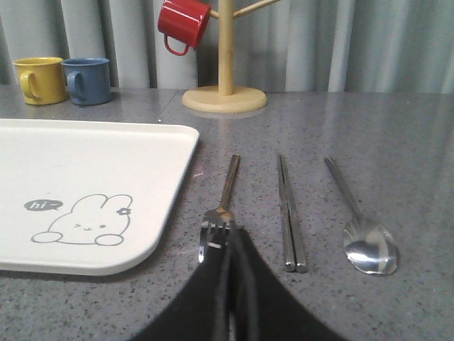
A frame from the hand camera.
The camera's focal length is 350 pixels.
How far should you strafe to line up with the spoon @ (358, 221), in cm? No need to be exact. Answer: 10 cm right
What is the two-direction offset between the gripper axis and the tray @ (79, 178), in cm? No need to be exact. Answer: 15 cm left, then 6 cm down
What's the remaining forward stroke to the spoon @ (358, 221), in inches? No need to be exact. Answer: Roughly 6 in
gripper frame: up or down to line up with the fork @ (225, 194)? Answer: Down
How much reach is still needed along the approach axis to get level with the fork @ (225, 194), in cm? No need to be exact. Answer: Roughly 19 cm
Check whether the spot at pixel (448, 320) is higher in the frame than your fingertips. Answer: No
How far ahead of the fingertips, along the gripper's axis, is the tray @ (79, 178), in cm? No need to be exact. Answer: Roughly 22 cm
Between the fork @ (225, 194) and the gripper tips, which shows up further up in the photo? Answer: The fork @ (225, 194)
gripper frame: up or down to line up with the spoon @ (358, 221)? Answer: Down
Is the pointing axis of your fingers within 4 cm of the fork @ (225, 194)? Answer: No
